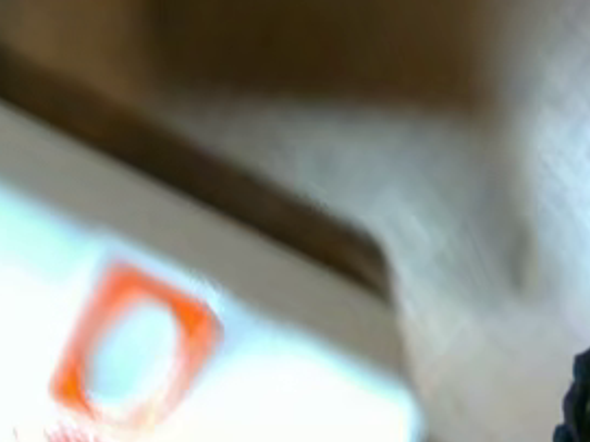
Prompt: Checking: how far is the strip seen at 144,408 from my camera right now?
A: 19.1 centimeters B: 9.0 centimeters C: 85.1 centimeters D: 40.3 centimeters
Response: B

Prompt: is the camera less than 16 centimeters away from the spot at pixel 144,109
A: No B: Yes
Response: B

Prompt: The spot at pixel 373,397 is how far from the camera?
A: 15.5 centimeters B: 26.0 centimeters C: 9.3 centimeters
Response: C

Prompt: Estimate depth: the spot at pixel 160,46.
A: 13.5 centimeters B: 29.1 centimeters C: 9.2 centimeters D: 19.9 centimeters
Response: C

Prompt: Which one is more distant from the lens: the spot at pixel 1,371 or the spot at pixel 449,406?
A: the spot at pixel 449,406 B: the spot at pixel 1,371
Response: A

